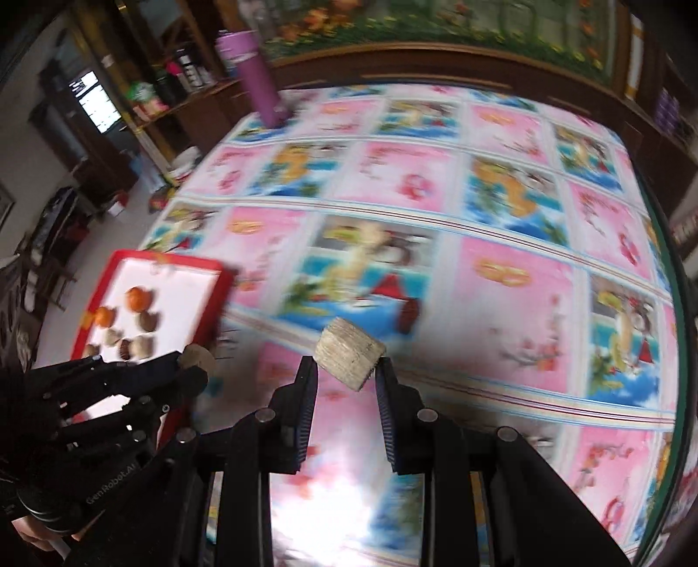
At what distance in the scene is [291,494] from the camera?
0.162 metres

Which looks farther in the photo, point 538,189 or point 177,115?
point 177,115

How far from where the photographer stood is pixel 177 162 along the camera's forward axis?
1522 millimetres

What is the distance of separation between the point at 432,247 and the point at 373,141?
0.204 meters

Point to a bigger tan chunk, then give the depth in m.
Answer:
[350, 358], 0.110 m

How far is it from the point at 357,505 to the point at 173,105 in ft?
6.281

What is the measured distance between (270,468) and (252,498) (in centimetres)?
1.8

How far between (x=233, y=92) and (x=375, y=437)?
1559 millimetres

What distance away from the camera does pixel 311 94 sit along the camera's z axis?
47.8 cm

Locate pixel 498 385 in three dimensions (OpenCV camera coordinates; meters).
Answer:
(0.115, 0.068, 0.171)

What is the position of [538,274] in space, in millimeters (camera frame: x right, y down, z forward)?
(177, -18, 200)

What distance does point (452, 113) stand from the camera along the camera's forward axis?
33.4 cm

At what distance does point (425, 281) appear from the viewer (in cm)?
22.3

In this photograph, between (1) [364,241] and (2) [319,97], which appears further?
(2) [319,97]

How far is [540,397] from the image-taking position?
0.514 ft

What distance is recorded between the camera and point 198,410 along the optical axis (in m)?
0.209

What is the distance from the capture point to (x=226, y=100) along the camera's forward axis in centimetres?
103.7

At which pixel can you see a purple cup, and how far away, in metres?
(258, 79), 0.341 metres
